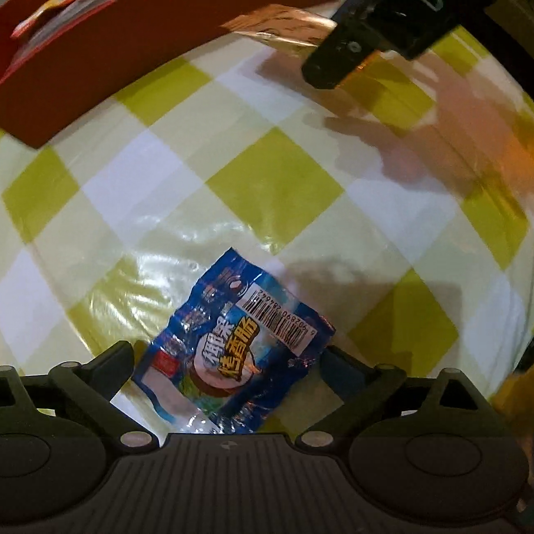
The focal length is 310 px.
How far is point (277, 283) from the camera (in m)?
0.142
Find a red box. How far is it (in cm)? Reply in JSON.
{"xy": [120, 40], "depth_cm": 13.7}
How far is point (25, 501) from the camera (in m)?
0.034
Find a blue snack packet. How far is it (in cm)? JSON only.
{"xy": [232, 351], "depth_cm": 13.8}
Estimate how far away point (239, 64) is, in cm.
16.2
